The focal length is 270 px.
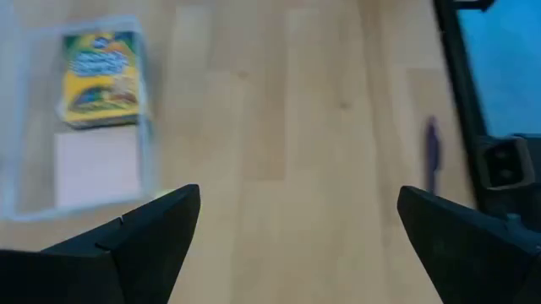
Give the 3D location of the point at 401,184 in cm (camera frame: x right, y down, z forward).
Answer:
(12.9, 3.0, 27.4)

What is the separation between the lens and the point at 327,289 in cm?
24.2

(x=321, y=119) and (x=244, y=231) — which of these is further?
(x=321, y=119)

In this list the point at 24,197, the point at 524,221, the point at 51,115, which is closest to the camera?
the point at 524,221

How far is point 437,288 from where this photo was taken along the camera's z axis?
0.085m

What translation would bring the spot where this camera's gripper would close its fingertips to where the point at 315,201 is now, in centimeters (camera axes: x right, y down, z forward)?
(3.2, 2.7, 15.9)

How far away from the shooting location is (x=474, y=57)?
326mm

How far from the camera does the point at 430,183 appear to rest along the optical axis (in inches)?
10.77

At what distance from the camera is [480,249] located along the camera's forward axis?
0.068 meters

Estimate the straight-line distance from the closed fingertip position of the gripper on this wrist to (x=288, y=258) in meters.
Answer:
0.161

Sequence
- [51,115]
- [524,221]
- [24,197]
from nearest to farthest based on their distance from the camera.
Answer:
[524,221]
[24,197]
[51,115]

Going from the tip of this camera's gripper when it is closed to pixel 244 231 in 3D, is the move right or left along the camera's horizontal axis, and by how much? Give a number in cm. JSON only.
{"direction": "left", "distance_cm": 3.7}

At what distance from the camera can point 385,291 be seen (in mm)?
242

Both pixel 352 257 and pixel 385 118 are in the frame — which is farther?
pixel 385 118

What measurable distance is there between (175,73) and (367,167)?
24.1 cm

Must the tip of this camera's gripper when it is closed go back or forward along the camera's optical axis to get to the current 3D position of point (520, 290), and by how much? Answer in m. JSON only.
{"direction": "back", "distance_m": 0.051}

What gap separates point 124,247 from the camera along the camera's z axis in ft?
0.215

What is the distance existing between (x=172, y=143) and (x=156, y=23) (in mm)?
171

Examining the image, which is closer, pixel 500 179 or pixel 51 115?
pixel 500 179

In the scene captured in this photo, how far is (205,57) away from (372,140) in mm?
215

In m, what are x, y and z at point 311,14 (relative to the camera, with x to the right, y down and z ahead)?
(0.049, -0.179, 0.349)

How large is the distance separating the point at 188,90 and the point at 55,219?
185 millimetres

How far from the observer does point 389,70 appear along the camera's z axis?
1.052 feet

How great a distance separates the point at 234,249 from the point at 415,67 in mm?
288

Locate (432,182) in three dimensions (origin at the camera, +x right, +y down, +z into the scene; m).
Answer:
(0.161, 0.028, 0.274)

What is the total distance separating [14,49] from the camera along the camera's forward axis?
332 mm

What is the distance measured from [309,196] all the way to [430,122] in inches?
6.24
